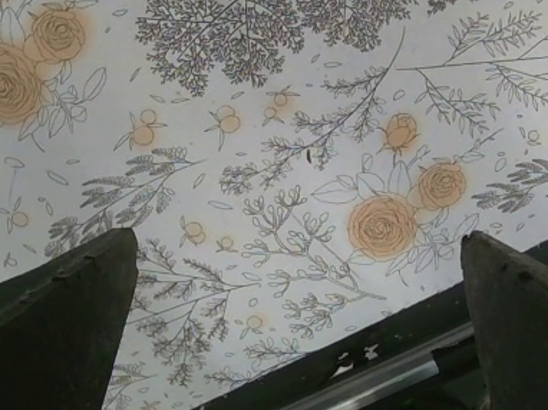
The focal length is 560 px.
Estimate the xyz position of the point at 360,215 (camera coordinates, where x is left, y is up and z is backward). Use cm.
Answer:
(-5.0, -0.6, -31.8)

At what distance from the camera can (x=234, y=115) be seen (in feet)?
0.99

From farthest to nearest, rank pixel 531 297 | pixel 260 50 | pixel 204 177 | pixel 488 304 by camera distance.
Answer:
pixel 204 177 → pixel 260 50 → pixel 488 304 → pixel 531 297

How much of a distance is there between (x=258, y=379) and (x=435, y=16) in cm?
24.3

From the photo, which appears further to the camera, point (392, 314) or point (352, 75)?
point (392, 314)

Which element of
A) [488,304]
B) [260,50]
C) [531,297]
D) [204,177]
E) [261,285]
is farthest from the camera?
[261,285]

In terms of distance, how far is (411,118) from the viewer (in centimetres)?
29.7

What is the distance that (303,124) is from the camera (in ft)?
0.99

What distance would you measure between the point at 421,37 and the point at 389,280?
14.1 centimetres

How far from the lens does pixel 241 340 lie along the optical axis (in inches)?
13.77

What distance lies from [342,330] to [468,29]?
0.620 ft

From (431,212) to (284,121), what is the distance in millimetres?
99

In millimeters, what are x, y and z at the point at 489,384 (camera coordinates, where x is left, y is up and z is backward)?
(-50, -41, -128)

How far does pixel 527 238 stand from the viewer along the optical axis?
0.32 metres

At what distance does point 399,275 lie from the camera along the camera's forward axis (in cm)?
33.1

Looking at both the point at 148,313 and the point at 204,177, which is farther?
the point at 148,313

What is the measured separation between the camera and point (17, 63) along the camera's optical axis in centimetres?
29.6

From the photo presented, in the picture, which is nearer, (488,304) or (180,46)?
(488,304)

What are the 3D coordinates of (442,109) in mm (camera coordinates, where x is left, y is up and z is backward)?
(-91, 51, -295)

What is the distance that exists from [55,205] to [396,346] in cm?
22.7

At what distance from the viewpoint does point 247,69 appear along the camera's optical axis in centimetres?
29.2

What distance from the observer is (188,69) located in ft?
0.96

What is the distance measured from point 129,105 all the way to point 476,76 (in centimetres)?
18.6
